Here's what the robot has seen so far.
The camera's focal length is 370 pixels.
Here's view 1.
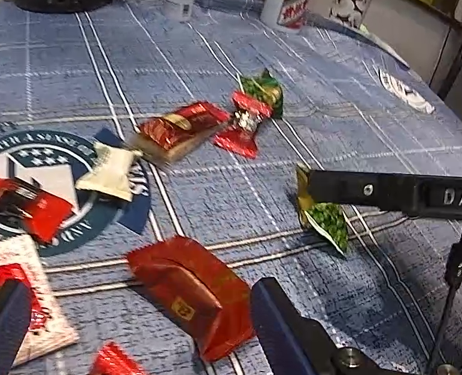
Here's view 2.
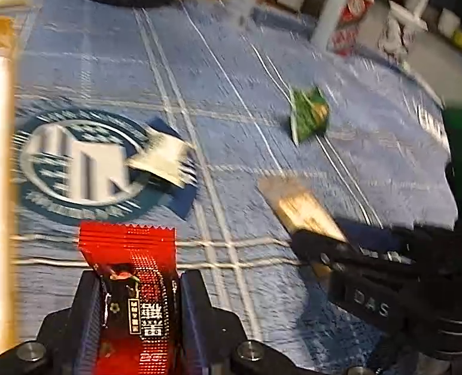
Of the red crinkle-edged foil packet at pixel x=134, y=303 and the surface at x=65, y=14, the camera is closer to the red crinkle-edged foil packet at pixel x=134, y=303.
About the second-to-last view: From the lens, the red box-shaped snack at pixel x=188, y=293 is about 171 mm away.
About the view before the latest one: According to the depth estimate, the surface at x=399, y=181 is 163 mm from the camera.
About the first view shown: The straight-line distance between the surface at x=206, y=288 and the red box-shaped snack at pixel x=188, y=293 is 9 mm.
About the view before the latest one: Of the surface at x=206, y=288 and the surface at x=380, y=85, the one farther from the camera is the surface at x=380, y=85.
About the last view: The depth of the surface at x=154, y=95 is 321 mm.
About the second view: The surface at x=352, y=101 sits 498 mm from the camera.
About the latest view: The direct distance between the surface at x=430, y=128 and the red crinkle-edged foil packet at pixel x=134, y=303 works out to 626 mm.
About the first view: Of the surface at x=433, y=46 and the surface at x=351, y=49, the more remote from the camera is the surface at x=433, y=46.
